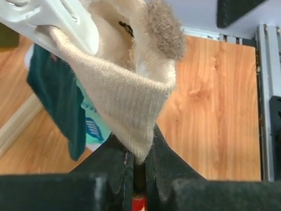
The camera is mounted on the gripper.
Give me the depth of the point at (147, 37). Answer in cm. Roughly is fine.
9 cm
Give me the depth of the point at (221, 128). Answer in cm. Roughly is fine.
57 cm
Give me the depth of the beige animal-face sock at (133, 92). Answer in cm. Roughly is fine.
8 cm
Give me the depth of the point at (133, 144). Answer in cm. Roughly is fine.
10 cm
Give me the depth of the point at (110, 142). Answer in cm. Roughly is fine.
11 cm
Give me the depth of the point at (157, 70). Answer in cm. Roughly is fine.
9 cm
